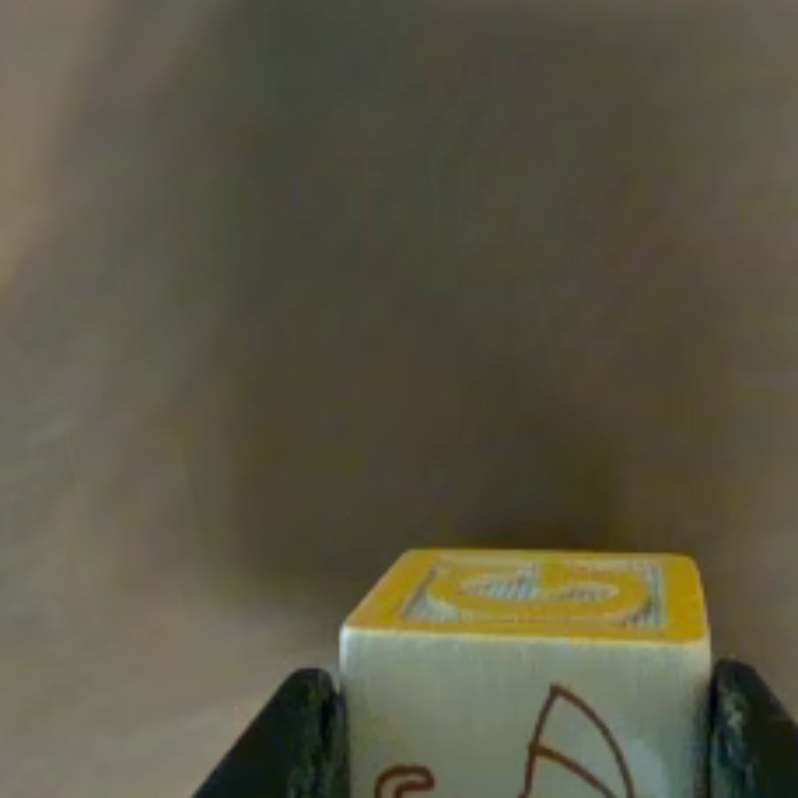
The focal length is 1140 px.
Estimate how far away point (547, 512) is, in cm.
12.9
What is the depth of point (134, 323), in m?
0.14
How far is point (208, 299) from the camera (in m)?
0.14
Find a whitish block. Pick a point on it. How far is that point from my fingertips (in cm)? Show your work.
Where the fingertips would meet: pixel (501, 768), depth ≈ 9.5 cm
Whitish block: pixel (526, 656), depth ≈ 8.7 cm
Ahead = object depth - fingertip depth = 8.7 - 9.5 = -0.8 cm
Right of the fingertips ≈ 0.2 cm
Down from the fingertips ≈ -1.2 cm
Distance = sqrt(ahead^2 + right^2 + down^2) = sqrt((-0.8)^2 + 0.2^2 + (-1.2)^2) = 1.5 cm
